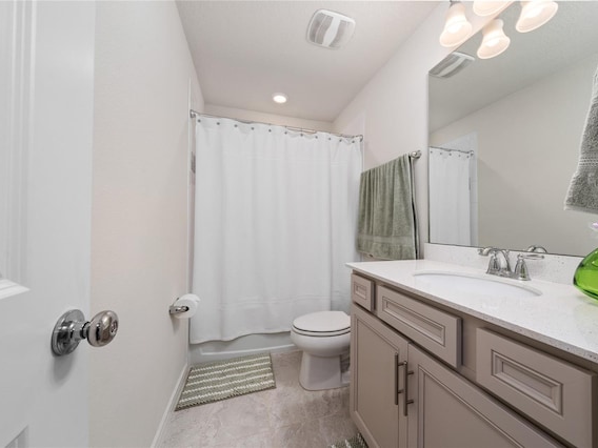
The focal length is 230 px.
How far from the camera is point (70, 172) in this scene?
0.38 m

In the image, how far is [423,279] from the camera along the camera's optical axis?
0.98 meters

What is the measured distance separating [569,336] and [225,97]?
2.65m

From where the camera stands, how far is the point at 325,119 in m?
2.66

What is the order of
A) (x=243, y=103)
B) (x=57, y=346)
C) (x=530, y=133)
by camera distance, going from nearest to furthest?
(x=57, y=346)
(x=530, y=133)
(x=243, y=103)

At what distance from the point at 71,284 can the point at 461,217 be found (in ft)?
4.72

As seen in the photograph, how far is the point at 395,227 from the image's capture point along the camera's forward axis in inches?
57.8

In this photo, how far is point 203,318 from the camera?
1.79m

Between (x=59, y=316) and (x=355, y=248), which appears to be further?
(x=355, y=248)

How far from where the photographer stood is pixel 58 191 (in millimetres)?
356

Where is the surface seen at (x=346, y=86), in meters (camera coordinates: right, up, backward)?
(0.43, 1.21, -2.03)

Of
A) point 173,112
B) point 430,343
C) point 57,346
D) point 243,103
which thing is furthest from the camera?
point 243,103

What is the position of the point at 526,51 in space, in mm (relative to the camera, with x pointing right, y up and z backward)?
(930, 703, -887)

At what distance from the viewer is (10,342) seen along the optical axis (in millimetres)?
274

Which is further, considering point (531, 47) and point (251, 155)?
point (251, 155)

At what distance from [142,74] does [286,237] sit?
132 centimetres

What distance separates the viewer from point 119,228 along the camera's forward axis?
0.77m

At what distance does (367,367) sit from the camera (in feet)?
3.25

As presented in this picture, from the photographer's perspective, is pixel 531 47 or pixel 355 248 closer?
pixel 531 47

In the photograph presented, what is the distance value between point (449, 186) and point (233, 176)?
4.89 feet

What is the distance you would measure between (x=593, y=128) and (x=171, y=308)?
5.69ft

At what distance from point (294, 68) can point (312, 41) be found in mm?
304

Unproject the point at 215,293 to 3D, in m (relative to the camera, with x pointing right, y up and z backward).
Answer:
(-0.62, -0.53, -1.81)
